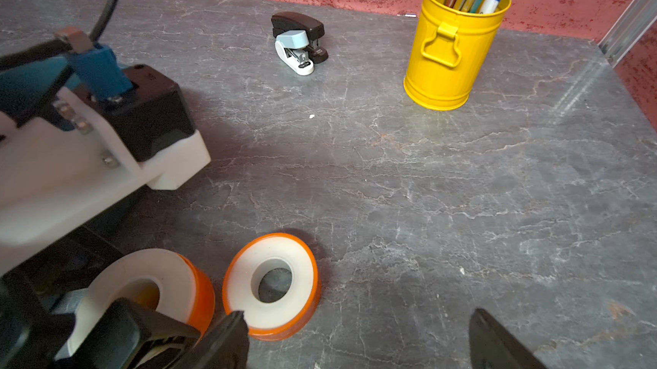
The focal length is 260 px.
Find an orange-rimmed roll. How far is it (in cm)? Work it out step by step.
Pixel: (273, 320)
Edge pixels: (238, 252), (309, 319)
Apparent size = √((309 - 238)² + (319 - 252)²) = 98 px
Real size ≈ 7.4 cm
Depth = focal length · real size / apparent size = 260 · 7.4 / 98 = 19.6 cm
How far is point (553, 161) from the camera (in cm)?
30.3
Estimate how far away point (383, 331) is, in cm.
20.1
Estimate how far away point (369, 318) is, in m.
0.205
